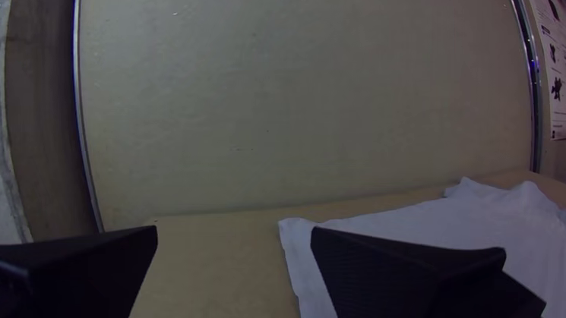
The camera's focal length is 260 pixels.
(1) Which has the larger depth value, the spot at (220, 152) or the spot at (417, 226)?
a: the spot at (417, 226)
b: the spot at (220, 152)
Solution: b
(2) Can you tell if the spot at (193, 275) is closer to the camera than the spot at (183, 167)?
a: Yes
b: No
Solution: a
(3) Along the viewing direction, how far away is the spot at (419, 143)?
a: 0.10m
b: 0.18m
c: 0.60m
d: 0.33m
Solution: c
